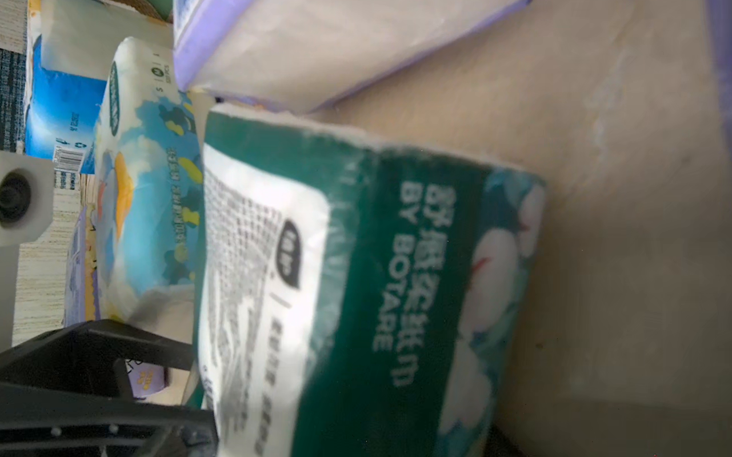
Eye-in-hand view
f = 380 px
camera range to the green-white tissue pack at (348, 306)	56 mm.
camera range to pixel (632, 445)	81 mm.
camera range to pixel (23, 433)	109 mm.
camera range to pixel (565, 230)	92 mm.
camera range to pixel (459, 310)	66 mm.
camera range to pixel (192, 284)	164 mm.
